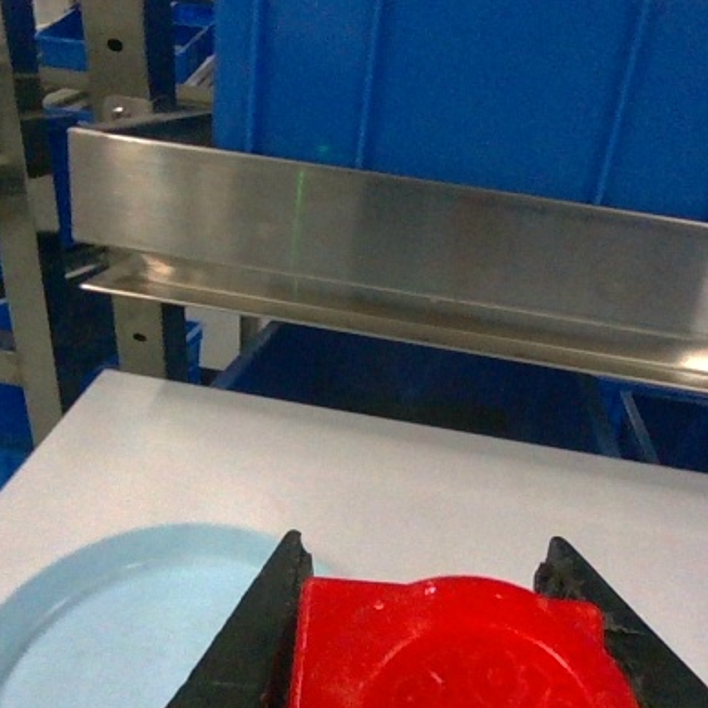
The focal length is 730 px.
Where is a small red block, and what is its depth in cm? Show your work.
Position in the image: (462, 703)
Endpoints: (291, 695), (634, 695)
Size in the image = 634 - 291 = 343 px
Actual size: about 3.1 cm
Distance from the camera = focal length * actual size / size in the image = 730 * 3.1 / 343 = 6.6 cm
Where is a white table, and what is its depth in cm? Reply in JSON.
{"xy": [489, 488], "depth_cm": 47.2}
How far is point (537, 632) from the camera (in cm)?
6.9
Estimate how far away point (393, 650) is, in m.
0.069
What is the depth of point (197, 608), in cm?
37.0
